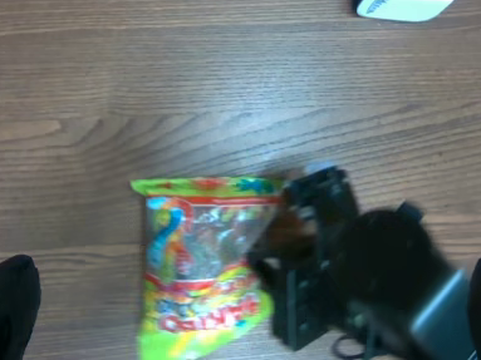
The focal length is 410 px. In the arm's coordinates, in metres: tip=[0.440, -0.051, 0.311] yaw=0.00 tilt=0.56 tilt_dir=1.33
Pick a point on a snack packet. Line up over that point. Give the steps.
Snack packet: pixel (211, 213)
Where the gripper would land: (201, 196)
Gap right in the picture ≈ 0.010 m
Gap up in the picture ≈ -0.016 m
Picture right, in the arm's axes = (cos(yaw), sin(yaw)) = (cos(0.00), sin(0.00)) = (1.000, 0.000)
Picture up, in the arm's axes = (-sin(yaw), cos(yaw)) = (0.000, 1.000)
Move = gap right · picture right + gap up · picture up = 0.010 · (1.000, 0.000) + (-0.016) · (0.000, 1.000) = (0.010, -0.016) m
Goal = tip + move = (0.440, -0.051) + (0.010, -0.016) = (0.450, -0.067) m
Distance to move = √(0.010² + (-0.016)²) = 0.019 m
Already lined up (within 0.02 m)? 0.019 < 0.02, so yes
